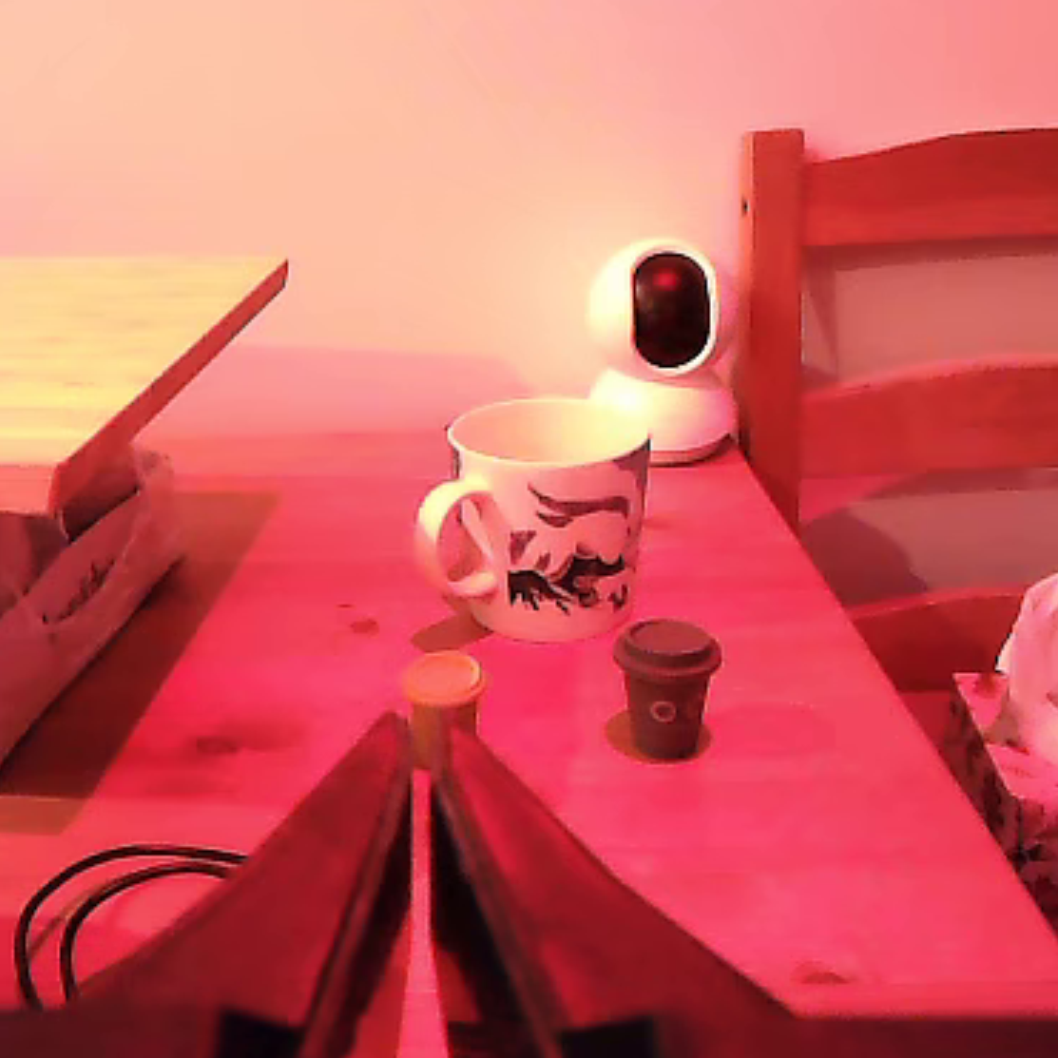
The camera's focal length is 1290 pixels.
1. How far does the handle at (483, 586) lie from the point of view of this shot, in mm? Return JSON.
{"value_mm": 548}
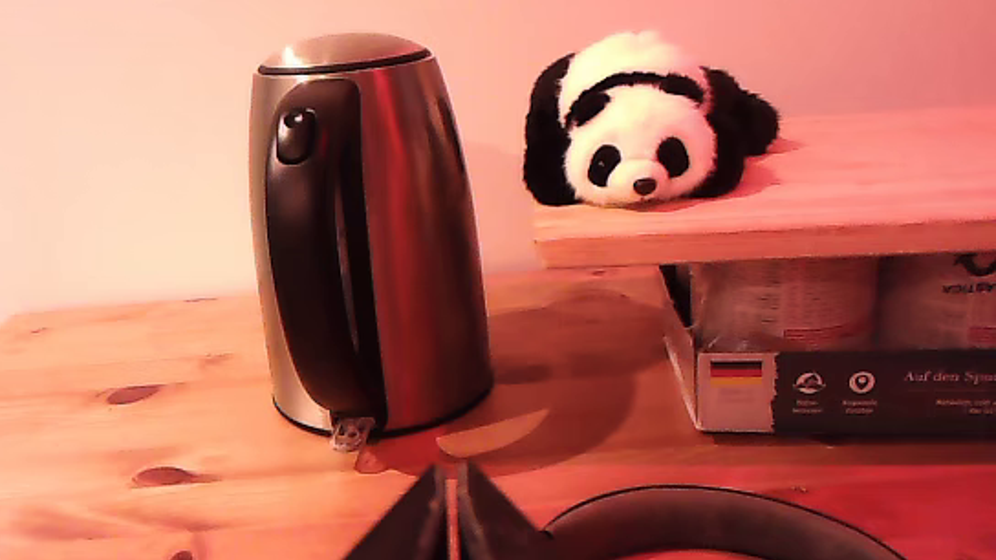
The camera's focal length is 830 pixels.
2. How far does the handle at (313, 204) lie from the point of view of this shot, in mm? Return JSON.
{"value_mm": 405}
